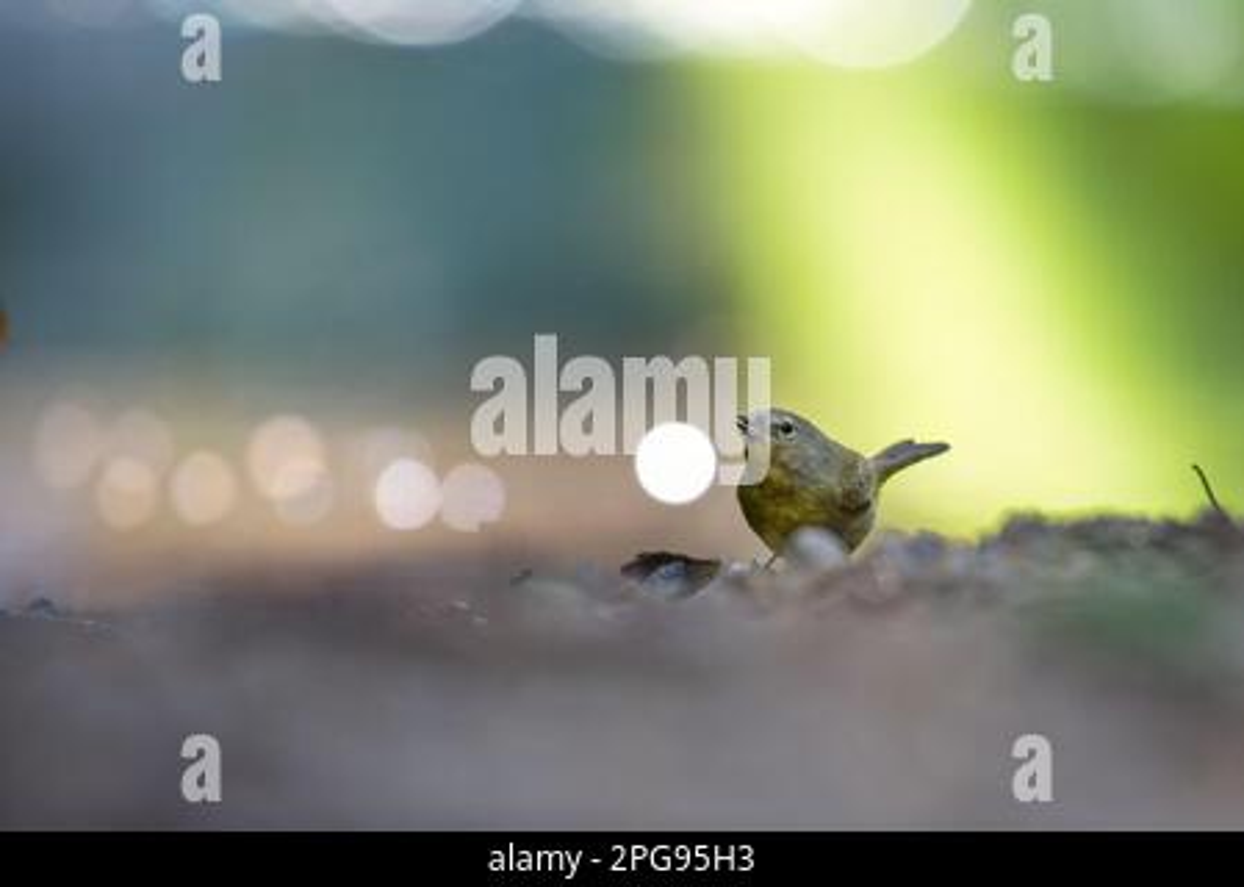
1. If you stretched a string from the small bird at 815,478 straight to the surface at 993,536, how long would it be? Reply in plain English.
Roughly 0.3 feet.
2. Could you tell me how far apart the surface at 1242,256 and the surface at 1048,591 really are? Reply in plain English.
About 0.7 feet, straight-line.
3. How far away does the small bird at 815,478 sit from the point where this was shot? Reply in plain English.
About 4.3 feet from the camera.
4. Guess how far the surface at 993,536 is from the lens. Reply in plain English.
4.3 feet from the camera.
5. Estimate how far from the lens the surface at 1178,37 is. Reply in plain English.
About 4.4 feet from the camera.
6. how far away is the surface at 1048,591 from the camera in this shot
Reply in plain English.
Somewhere near 4.0 feet.
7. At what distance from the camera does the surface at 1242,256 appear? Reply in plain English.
Depth: 4.4 feet.
